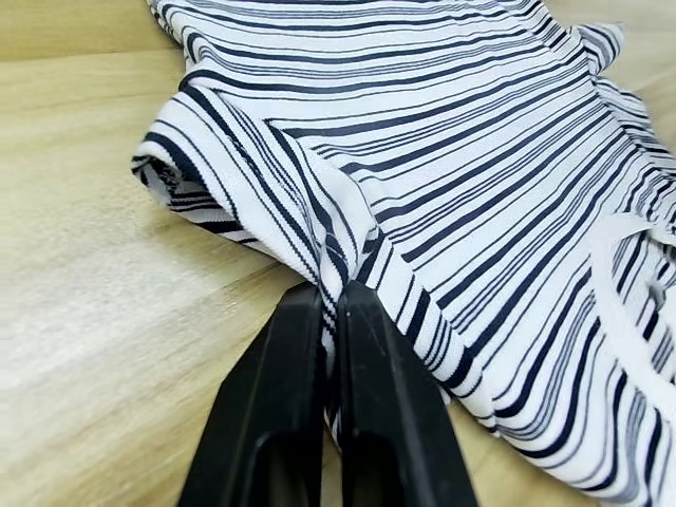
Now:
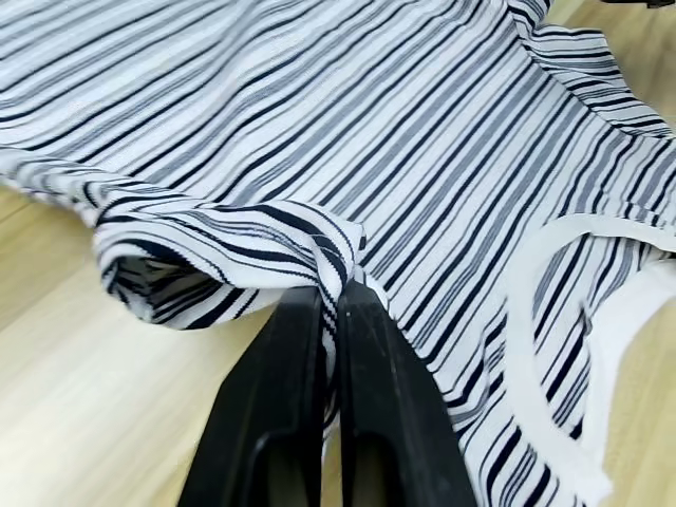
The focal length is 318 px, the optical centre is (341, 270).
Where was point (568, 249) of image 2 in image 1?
[628, 238]
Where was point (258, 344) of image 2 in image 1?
on the gripper
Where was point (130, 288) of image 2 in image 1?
on the gripper
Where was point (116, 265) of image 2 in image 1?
on the gripper
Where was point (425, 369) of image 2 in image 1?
on the gripper
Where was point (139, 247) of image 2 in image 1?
moved
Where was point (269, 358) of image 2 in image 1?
on the gripper
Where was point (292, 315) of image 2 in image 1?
on the gripper
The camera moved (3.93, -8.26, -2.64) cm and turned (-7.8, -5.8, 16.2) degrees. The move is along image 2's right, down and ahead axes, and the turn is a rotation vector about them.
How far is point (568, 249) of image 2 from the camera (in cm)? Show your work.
Same point in image 1: (628, 238)
Lens distortion: small
Without the rotation = (628, 238) rotated by (7.8, 5.8, -16.2) degrees = (676, 91)
Parallax in y = 91 - 249 = -158 px
Pixels from centre = 91 - 270 = -179 px
Depth = (focal length * move down - pixels from centre * move ahead) / parallax = (318 * (-8.26) - (-179) * (-2.64)) / (-158) = (-2626.68 - 472.56) / (-158) = -3099.24 / (-158) = 19.6 cm
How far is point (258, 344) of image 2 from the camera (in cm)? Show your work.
Same point in image 1: it moves with the camera, so can't triangulate
Depth by eye ~ 6.6 cm
